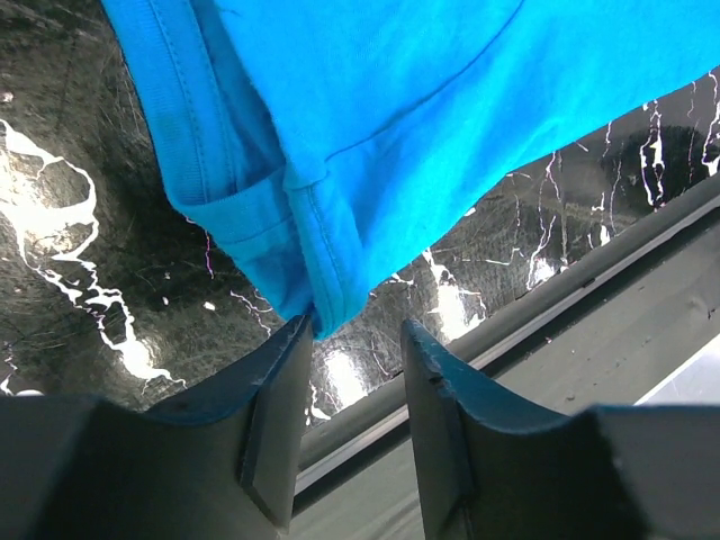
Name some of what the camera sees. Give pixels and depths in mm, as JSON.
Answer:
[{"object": "black marbled table", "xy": [101, 281], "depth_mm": 141}, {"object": "bright blue t-shirt", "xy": [394, 101], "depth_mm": 157}, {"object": "grey rail", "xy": [585, 281], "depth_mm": 269}]

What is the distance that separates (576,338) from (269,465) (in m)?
0.250

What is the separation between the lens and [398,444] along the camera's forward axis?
23.6cm

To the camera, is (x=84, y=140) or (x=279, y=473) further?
(x=84, y=140)

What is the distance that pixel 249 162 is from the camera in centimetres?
13.9

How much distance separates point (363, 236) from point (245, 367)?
2.71 inches

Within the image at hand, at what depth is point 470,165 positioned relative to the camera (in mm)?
171

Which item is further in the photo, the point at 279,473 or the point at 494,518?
the point at 279,473

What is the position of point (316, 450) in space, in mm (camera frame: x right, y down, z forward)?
(-22, 86, 212)

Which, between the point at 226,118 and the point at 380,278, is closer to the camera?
the point at 226,118

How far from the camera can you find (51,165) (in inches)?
4.90

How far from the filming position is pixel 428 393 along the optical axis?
3.77 inches

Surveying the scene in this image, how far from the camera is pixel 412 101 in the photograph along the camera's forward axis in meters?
0.159

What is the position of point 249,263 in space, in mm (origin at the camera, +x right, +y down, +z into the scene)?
(-37, -3, 145)

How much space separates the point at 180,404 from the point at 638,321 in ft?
1.065

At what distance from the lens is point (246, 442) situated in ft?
0.221

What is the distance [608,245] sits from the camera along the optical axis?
26.5cm

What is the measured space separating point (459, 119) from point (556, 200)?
0.094 meters
